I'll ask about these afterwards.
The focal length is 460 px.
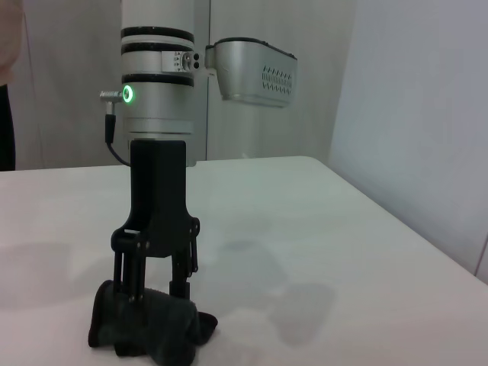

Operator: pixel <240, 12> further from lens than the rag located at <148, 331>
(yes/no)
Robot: Yes.
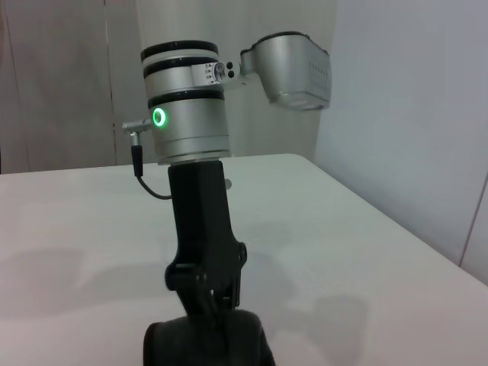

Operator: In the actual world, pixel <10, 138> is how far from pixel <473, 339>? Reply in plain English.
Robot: About 167.3 centimeters.
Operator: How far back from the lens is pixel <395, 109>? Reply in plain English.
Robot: It's 69.6 centimeters away.
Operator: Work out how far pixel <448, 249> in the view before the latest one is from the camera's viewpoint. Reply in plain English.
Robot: Pixel <448, 249> in the view before the latest one sits about 64.9 centimeters away.
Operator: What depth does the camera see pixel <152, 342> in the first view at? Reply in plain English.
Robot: Maybe 38.4 centimeters.
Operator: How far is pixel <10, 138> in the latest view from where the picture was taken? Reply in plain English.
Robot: Around 168.7 centimeters.
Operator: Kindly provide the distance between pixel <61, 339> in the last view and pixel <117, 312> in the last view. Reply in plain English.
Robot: That's roughly 5.5 centimeters.
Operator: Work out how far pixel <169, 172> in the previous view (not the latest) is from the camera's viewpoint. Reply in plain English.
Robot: 33.5 centimeters or so.
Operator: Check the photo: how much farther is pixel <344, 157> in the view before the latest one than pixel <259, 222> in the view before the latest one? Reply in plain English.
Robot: My estimate is 23.6 centimeters.
